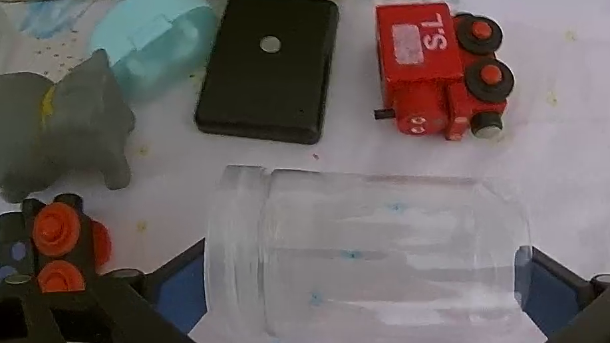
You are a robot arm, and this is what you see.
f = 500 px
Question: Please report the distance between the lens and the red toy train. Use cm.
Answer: The photo places the red toy train at a depth of 17.8 centimetres.

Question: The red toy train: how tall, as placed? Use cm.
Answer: In this pose, the height of the red toy train is 2.9 centimetres.

